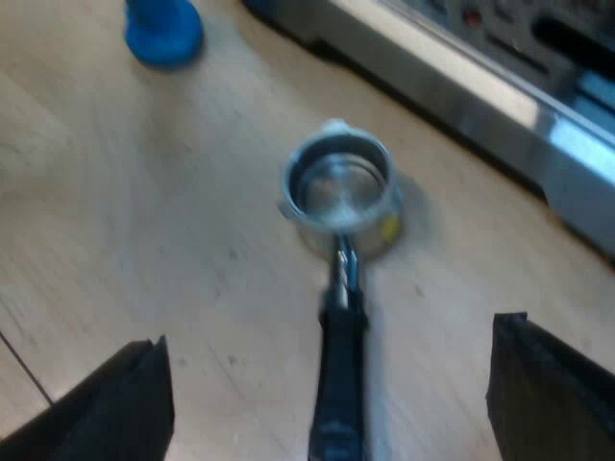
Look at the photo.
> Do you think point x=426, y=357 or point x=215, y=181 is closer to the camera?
Point x=426, y=357.
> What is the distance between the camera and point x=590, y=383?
8.1 cm.
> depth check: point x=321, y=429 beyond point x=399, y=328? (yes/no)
No.
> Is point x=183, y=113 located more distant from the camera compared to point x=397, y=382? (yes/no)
Yes.
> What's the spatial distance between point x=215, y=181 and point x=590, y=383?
29.3 cm.
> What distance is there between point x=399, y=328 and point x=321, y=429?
7.2 cm.
